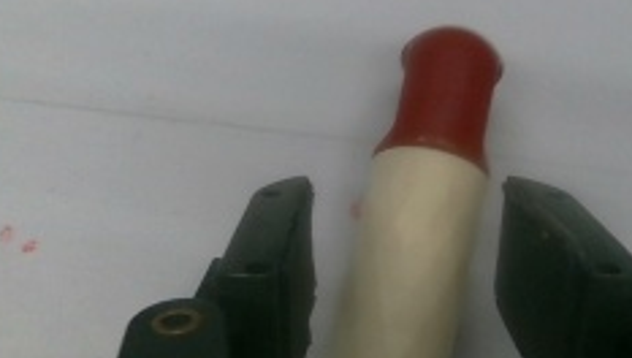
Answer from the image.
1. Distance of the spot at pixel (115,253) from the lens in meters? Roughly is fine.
It's 0.13 m away.
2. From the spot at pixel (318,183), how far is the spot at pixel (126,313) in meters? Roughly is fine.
About 0.05 m apart.
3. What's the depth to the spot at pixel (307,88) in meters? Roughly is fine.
The camera is 0.14 m from the spot at pixel (307,88).
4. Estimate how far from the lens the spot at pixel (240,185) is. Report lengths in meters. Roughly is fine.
Depth: 0.13 m.
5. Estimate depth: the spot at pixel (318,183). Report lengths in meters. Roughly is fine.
That's 0.13 m.
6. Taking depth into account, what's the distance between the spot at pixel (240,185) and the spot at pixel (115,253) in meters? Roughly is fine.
Best guess: 0.03 m.
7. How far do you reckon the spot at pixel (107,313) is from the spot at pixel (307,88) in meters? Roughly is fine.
That's roughly 0.07 m.
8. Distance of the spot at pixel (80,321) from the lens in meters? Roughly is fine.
The depth is 0.12 m.
